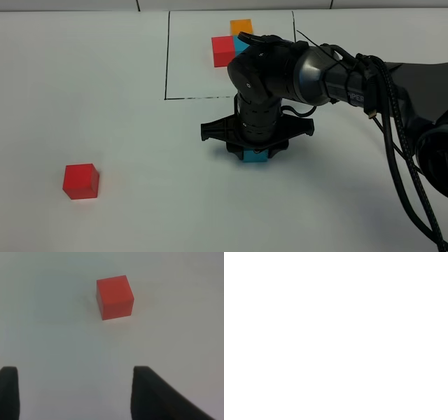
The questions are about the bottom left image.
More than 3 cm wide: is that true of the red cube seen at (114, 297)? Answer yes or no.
yes
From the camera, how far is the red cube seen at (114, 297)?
36.3 cm
